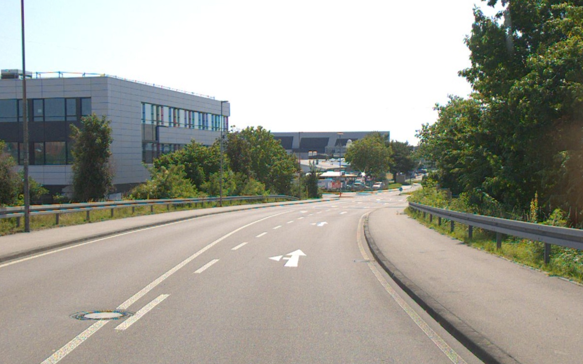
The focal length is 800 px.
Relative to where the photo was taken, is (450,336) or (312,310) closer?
(450,336)

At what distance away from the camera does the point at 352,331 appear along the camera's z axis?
8.64m

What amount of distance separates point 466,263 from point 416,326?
641 centimetres

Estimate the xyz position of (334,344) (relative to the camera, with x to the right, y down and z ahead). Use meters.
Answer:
(0.43, 1.54, 7.89)

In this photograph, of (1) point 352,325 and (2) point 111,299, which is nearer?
(1) point 352,325

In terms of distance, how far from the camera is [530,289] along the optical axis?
11.2 metres

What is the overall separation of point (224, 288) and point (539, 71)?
13069 millimetres

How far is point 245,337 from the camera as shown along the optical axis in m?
8.22

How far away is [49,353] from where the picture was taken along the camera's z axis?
288 inches

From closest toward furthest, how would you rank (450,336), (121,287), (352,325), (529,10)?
(450,336)
(352,325)
(121,287)
(529,10)

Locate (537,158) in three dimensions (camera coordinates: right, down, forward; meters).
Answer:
(8.51, -0.79, 27.49)

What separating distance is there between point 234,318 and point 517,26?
1916 centimetres

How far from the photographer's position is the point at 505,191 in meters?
26.0

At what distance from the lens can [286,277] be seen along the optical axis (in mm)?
13980

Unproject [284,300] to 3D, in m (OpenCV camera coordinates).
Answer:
(-0.09, 1.57, 11.05)

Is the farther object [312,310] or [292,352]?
[312,310]

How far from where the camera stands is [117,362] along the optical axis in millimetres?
6953

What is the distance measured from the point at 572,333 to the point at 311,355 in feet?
8.92

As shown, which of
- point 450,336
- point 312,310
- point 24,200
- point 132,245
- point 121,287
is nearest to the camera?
point 450,336

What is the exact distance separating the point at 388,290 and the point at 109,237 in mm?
13567

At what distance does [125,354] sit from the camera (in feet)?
23.9

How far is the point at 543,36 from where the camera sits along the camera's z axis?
25156mm

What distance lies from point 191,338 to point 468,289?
4.83 metres
